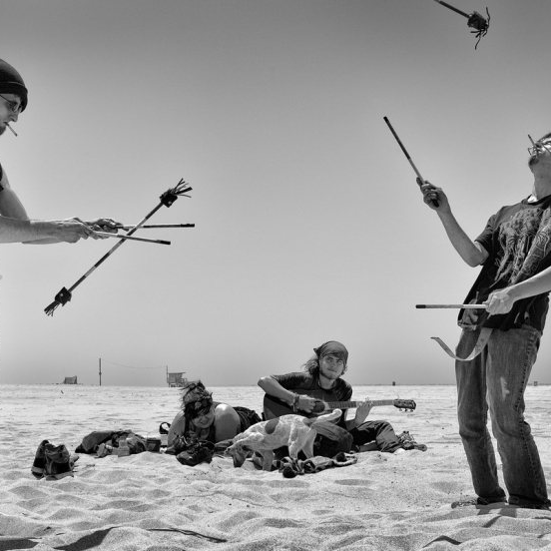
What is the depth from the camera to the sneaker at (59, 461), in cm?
479.3
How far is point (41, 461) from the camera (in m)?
4.770
